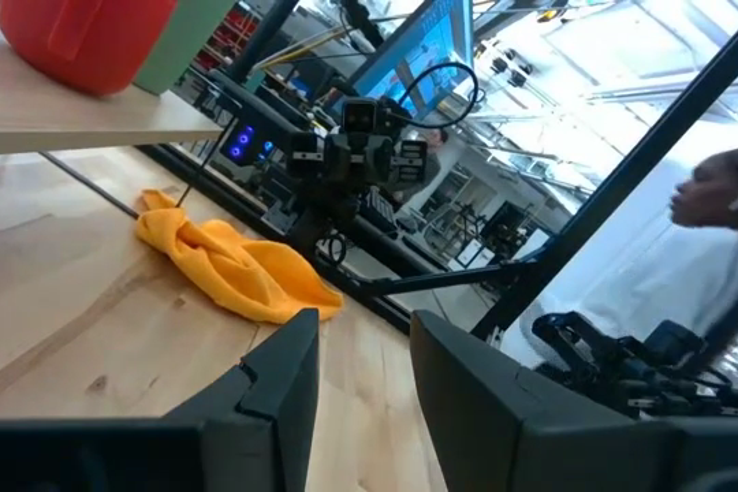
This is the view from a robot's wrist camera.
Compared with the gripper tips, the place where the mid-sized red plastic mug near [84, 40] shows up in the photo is higher.
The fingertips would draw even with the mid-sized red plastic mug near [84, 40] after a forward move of 202 millimetres.
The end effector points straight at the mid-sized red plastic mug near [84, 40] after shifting 161 millimetres to the left and 85 millimetres up.
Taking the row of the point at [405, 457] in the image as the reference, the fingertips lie above it.
